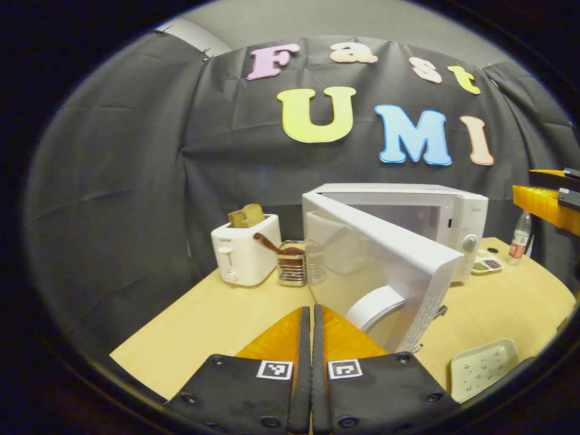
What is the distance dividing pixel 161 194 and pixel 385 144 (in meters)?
0.986

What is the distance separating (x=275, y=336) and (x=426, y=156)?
91.0 cm

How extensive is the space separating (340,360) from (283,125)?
86.3 cm

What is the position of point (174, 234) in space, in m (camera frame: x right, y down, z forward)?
(-0.532, 0.081, 0.768)

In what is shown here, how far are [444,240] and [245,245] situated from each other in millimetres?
496

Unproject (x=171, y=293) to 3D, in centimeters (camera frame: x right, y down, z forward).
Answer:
(-55.5, 38.1, 69.9)

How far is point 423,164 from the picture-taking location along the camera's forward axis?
2.189ft

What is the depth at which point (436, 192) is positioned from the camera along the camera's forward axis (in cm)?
33.4

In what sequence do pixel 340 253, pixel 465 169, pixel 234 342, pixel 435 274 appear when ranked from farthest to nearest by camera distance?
1. pixel 465 169
2. pixel 234 342
3. pixel 340 253
4. pixel 435 274

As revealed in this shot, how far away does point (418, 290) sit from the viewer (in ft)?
0.315

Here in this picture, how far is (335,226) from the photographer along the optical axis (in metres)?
0.236

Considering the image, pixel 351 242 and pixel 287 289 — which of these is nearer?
pixel 351 242

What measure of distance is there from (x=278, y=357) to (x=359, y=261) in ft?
0.433

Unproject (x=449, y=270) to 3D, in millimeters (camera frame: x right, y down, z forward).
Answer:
(101, 39, 88)

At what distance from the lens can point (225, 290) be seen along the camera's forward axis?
478 millimetres

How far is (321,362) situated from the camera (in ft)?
0.220

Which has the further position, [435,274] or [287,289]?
[287,289]

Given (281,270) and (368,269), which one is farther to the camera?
(281,270)

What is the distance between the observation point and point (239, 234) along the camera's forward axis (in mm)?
467

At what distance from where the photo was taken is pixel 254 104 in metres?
0.744

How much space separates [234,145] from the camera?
2.592ft

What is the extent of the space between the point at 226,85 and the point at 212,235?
0.878 m

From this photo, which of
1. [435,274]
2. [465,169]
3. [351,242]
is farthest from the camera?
[465,169]
